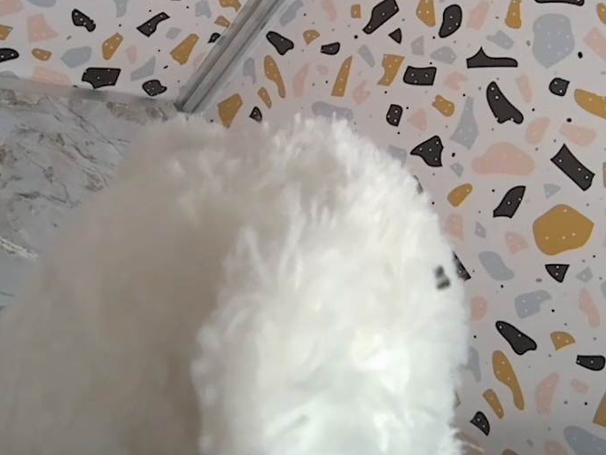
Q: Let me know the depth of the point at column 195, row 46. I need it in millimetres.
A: Looks like 859 mm.
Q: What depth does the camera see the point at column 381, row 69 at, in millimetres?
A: About 801 mm.
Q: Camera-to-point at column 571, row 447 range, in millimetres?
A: Looks like 725 mm.
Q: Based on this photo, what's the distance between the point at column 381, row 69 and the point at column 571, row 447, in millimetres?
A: Around 490 mm.
